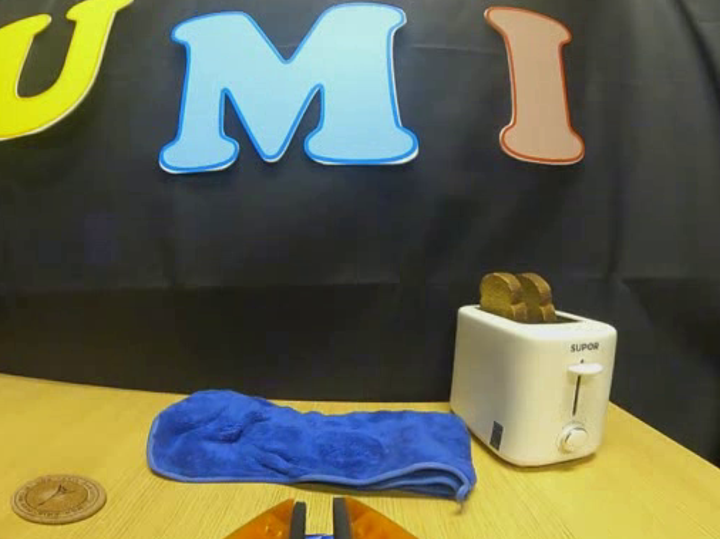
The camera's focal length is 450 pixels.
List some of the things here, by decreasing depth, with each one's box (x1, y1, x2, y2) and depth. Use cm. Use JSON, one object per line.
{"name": "orange letter", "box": [485, 6, 585, 165], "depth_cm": 57.5}
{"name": "blue letter", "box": [159, 3, 418, 174], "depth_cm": 56.5}
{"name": "blue towel", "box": [148, 390, 475, 501], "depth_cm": 46.5}
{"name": "white toaster", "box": [450, 306, 616, 466], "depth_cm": 40.0}
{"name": "round wooden coaster", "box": [13, 475, 107, 525], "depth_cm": 33.0}

